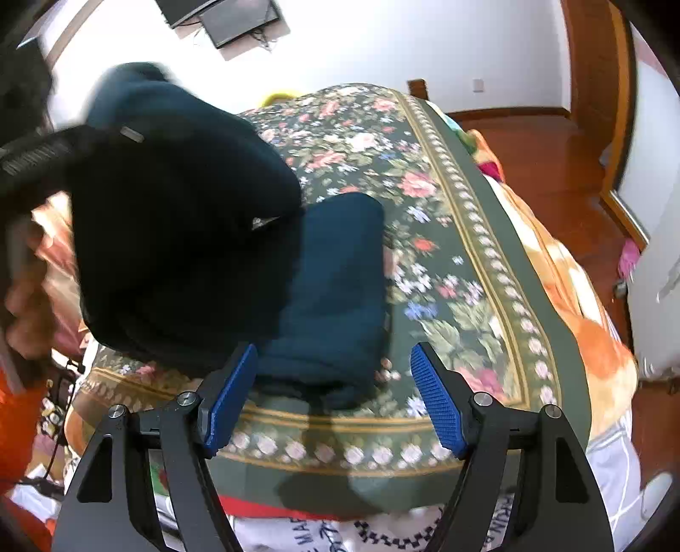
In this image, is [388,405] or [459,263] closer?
[388,405]

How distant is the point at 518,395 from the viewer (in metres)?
0.122

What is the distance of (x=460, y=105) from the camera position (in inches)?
52.12

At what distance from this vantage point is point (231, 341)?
0.169 metres

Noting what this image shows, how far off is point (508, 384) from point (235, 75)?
176.5 cm

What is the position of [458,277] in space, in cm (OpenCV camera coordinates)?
(10.9, -0.4, 20.9)

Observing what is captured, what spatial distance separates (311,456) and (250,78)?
5.657ft

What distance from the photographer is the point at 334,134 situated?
17.34 inches

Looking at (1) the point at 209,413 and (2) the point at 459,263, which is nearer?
(1) the point at 209,413

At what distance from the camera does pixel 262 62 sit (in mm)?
1076

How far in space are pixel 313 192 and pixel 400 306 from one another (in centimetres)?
21.2

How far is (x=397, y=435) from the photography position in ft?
0.436

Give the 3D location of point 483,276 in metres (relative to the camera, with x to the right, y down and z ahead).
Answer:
(0.131, -0.005, 0.203)

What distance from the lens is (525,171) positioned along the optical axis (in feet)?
3.096

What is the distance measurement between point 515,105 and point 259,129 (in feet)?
6.125

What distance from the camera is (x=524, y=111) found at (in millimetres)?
1226

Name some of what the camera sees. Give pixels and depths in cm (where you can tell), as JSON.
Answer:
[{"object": "flowery bedspread", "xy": [446, 238], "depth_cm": 24.7}, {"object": "white wall", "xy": [361, 47]}, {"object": "dark pants", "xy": [336, 297], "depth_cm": 18.2}]

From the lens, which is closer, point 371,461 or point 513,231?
point 371,461
